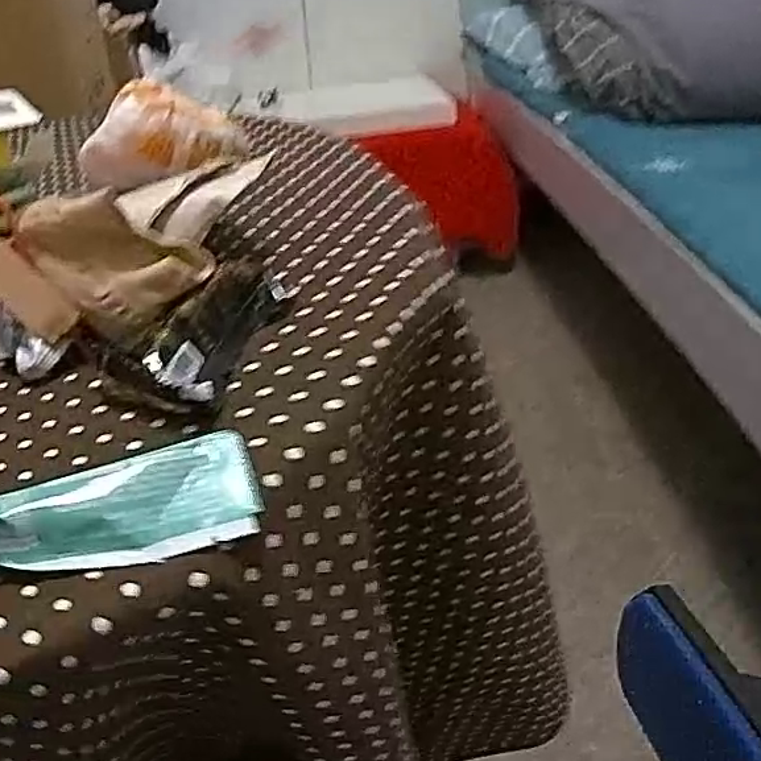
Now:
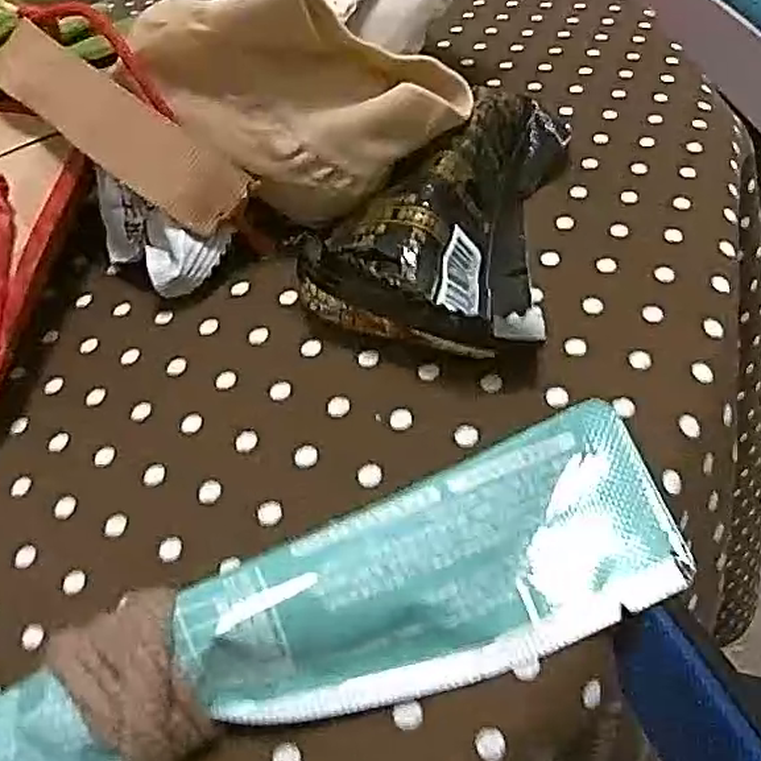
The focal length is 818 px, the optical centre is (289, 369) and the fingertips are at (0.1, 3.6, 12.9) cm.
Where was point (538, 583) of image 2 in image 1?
[172, 518]
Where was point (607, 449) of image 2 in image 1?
[227, 456]
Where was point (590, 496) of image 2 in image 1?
[210, 478]
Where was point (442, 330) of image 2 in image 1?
[161, 395]
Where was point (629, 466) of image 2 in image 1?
[239, 466]
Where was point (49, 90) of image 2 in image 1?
out of view
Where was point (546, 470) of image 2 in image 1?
[189, 462]
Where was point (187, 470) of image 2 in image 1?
[16, 465]
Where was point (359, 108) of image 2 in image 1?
[141, 272]
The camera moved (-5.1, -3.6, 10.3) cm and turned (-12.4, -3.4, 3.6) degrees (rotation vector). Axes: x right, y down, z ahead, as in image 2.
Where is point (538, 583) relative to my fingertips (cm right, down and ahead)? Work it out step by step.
In image 1: (172, 518)
Lens distortion: significant, but it mostly cancels in the depth
Corrected for the turn = (172, 518) rotated by (12.4, 3.4, -3.6) degrees = (227, 344)
Shift in x = 227 - 538 = -311 px
Pixels from centre = 227 - 289 = -62 px
Depth = (focal length * move right - pixels from centre * move ahead) / shift = (818 * (-5.1) - (-62) * 10.3) / (-311) = (-4171.8 - (-638.6)) / (-311) = -3533.2 / (-311) = 11.4 cm
Right of the camera ≈ 3.7 cm
Down from the camera ≈ 3.2 cm
Offset = (right, down, depth) - fingertips = (3.7, 3.2, 11.4) - (0.1, 3.6, 12.9) = (3.6, -0.4, -1.5) cm
Is that point where the fingertips would close? maybe
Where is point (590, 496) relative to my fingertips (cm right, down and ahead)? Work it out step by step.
In image 1: (210, 478)
Lens distortion: significant, but it mostly cancels in the depth
Corrected for the turn = (210, 478) rotated by (12.4, 3.4, -3.6) degrees = (261, 303)
Shift in x = 261 - 590 = -329 px
Pixels from centre = 261 - 289 = -28 px
Depth = (focal length * move right - pixels from centre * move ahead) / shift = (818 * (-5.1) - (-28) * 10.3) / (-329) = (-4171.8 - (-288.4)) / (-329) = -3883.4 / (-329) = 11.8 cm
Right of the camera ≈ 4.6 cm
Down from the camera ≈ 2.0 cm
Offset = (right, down, depth) - fingertips = (4.6, 2.0, 11.8) - (0.1, 3.6, 12.9) = (4.5, -1.6, -1.1) cm
Is that point where the fingertips would close? no
